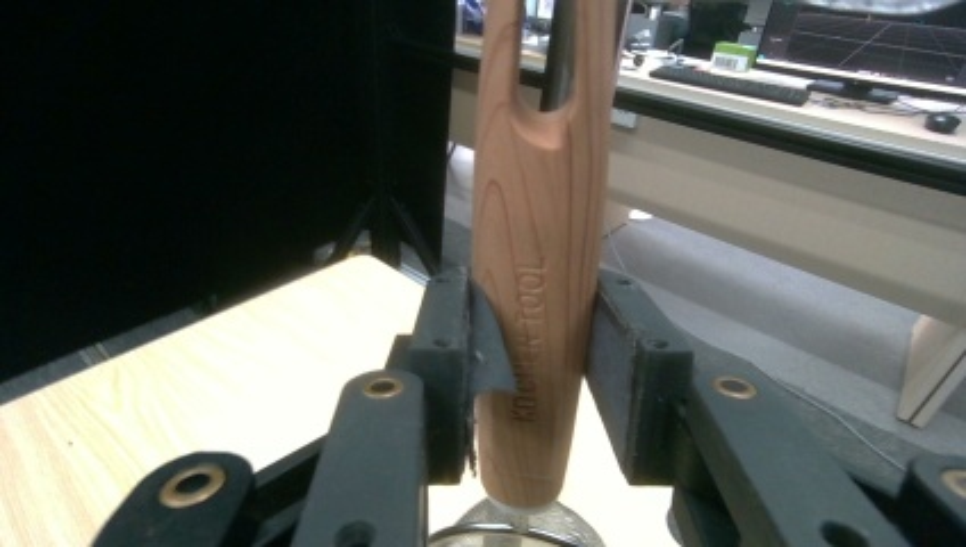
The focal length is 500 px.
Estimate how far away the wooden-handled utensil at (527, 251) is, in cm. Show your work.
True span ≈ 2.3 cm
Edges: (473, 248), (598, 256)
Span in pixels = √((598 - 473)² + (256 - 248)²) = 125 px
Distance = focal length × true span / span in pixels = 500 × 2.3 / 125 = 9.2 cm
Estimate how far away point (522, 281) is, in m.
0.091
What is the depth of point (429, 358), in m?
0.076
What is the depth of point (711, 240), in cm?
227.9
